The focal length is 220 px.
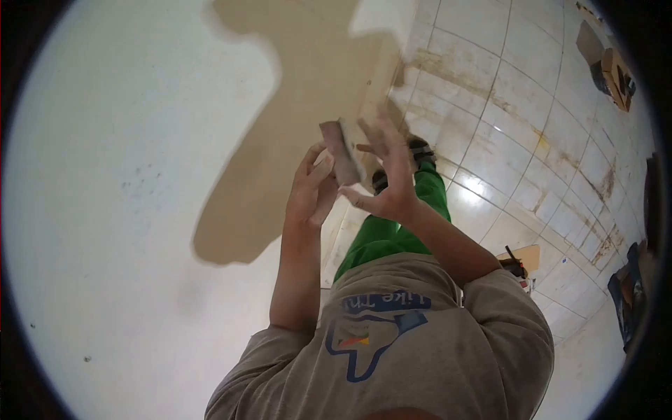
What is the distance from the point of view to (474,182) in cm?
102.8

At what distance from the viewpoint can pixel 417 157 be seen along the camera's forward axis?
108.0 cm

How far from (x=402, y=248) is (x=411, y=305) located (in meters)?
0.227

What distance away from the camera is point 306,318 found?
38.4cm

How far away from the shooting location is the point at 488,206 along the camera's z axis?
1.034m

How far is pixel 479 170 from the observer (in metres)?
0.981

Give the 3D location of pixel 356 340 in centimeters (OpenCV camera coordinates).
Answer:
(3.3, 18.4, 25.5)

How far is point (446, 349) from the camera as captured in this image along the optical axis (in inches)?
6.96

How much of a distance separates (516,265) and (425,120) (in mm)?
1211

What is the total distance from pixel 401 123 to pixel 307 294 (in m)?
1.001

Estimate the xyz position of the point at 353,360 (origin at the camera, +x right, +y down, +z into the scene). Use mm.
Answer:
(25, 190, 217)

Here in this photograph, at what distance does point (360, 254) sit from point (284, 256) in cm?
28.9

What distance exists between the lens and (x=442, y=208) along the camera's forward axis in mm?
709

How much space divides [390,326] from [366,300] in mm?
72

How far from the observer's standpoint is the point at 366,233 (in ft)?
2.579

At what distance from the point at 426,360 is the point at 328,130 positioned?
12.89 inches

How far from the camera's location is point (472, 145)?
0.938m

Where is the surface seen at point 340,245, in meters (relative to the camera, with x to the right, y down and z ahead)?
(0.056, 0.289, 1.599)
